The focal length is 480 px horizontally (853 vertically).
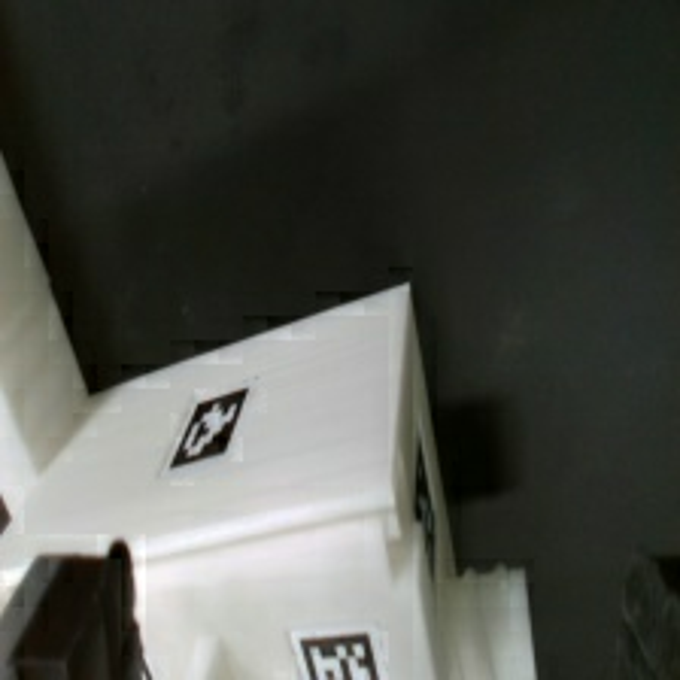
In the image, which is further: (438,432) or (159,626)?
(438,432)

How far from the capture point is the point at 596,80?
0.13m

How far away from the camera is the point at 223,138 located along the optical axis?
155mm

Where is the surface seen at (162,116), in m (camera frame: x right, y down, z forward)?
(-0.060, -0.040, 0.157)

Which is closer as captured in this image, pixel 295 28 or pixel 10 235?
pixel 295 28

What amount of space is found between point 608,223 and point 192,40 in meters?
0.13

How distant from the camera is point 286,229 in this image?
161 mm

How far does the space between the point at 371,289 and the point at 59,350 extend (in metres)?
0.12

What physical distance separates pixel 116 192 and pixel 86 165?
0.037 feet

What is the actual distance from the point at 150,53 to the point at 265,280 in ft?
0.18

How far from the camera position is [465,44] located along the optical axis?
13.5cm

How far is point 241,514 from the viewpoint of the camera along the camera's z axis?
12.3 centimetres

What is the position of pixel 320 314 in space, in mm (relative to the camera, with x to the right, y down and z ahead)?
(-9, -4, 168)

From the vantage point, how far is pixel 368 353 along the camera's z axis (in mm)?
143

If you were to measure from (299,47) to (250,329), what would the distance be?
60mm

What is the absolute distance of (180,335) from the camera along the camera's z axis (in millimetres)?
181

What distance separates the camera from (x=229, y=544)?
124mm

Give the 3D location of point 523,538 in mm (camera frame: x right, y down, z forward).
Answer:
(67, 43, 179)

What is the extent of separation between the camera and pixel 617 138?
0.441 ft

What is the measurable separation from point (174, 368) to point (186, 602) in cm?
6.5

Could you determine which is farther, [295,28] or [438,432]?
[438,432]
